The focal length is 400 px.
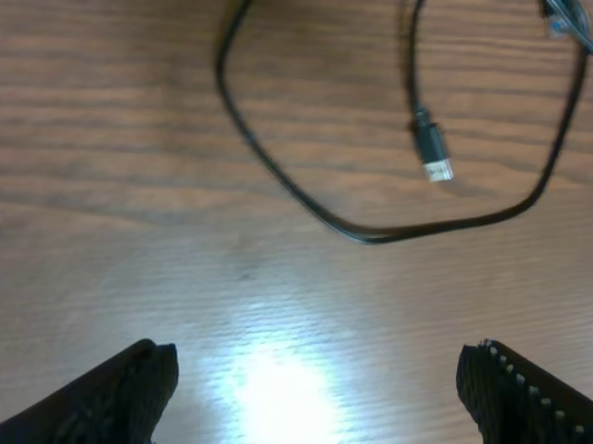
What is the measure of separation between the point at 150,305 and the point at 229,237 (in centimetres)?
5.6

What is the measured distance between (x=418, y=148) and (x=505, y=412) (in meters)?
0.174

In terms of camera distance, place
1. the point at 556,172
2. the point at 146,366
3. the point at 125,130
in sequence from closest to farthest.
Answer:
the point at 146,366 → the point at 125,130 → the point at 556,172

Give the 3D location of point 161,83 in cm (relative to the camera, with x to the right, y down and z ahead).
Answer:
(-6.7, -6.9, 20.3)

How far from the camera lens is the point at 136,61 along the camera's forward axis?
20.0 cm

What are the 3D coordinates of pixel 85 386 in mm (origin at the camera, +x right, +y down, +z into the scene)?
(-37, 29, 72)

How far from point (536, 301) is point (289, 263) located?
17.3cm

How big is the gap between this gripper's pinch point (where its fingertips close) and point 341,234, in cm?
14.0

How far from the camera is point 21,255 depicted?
0.206m

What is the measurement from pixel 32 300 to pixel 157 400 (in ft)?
0.489

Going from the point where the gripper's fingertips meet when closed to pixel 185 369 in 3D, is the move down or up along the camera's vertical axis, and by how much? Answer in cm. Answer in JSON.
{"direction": "down", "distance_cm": 4.9}

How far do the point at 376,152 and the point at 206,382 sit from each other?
0.164 m

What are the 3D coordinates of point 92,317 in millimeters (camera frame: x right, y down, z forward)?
(-107, 50, 216)

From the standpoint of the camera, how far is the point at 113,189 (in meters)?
0.207

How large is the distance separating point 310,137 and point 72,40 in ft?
0.403

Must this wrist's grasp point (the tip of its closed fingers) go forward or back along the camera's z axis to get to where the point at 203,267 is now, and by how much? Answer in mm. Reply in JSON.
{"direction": "forward", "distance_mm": 126}

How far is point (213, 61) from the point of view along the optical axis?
0.205 metres

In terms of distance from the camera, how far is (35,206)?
20.3 centimetres

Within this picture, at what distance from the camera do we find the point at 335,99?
21.8 cm

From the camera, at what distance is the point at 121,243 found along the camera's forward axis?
0.212 metres

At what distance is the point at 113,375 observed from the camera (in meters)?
0.078

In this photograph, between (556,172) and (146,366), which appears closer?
(146,366)

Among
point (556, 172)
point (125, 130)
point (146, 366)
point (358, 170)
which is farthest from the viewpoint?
point (556, 172)

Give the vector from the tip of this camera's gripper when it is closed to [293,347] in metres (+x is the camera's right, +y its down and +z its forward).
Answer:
(-0.006, 0.040, 0.143)

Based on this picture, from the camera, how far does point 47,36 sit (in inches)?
7.57

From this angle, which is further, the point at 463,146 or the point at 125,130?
the point at 463,146

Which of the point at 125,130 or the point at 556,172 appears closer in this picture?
the point at 125,130
